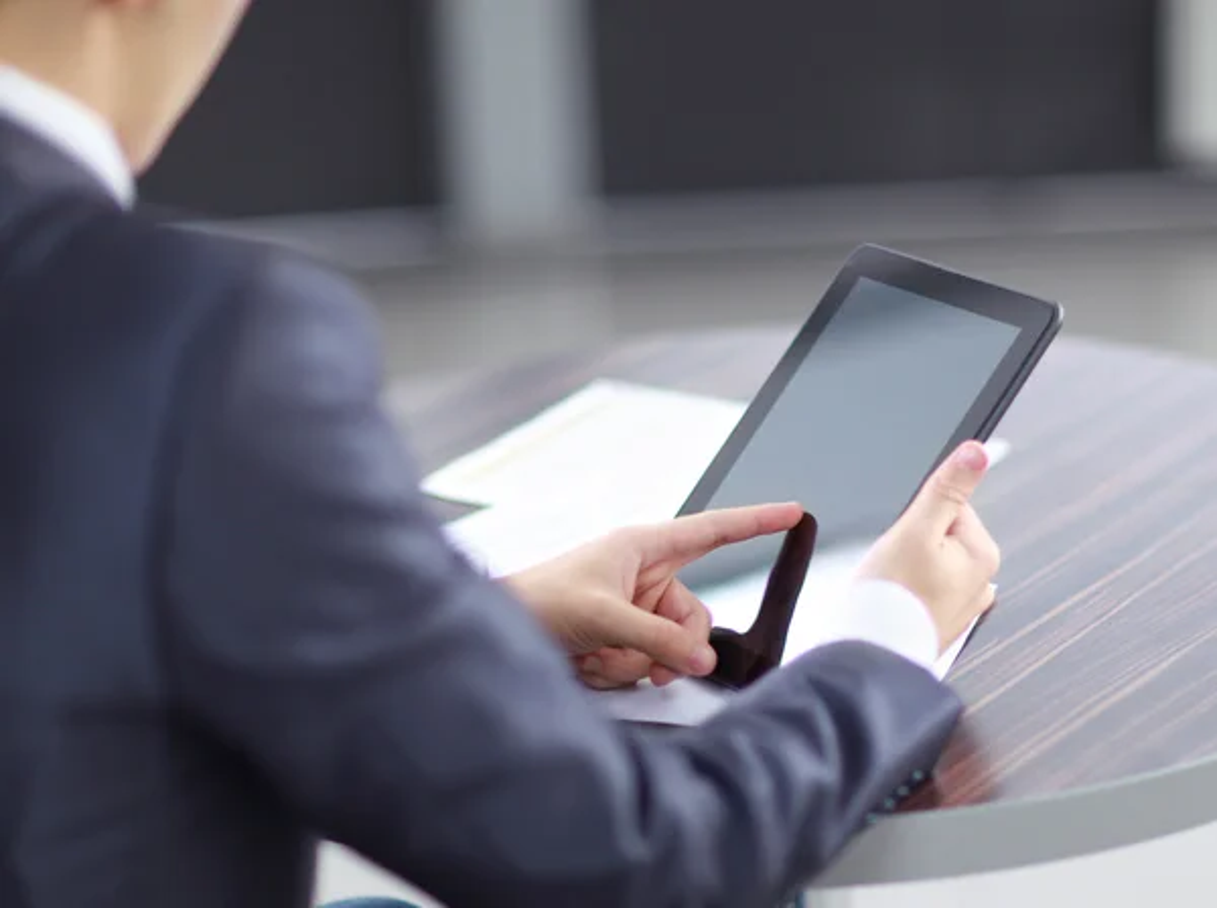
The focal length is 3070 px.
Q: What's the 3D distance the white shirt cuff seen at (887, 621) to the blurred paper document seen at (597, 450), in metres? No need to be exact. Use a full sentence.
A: The 3D distance between the white shirt cuff seen at (887, 621) and the blurred paper document seen at (597, 450) comes to 0.5 metres.
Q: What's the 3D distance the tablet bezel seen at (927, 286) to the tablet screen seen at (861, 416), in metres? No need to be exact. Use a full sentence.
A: The 3D distance between the tablet bezel seen at (927, 286) and the tablet screen seen at (861, 416) comes to 0.1 metres.
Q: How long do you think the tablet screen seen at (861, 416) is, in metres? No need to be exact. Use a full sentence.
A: The longest measurement of the tablet screen seen at (861, 416) is around 0.2 metres.
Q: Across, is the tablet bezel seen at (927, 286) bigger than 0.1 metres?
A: Yes
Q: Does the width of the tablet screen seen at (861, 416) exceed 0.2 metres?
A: No
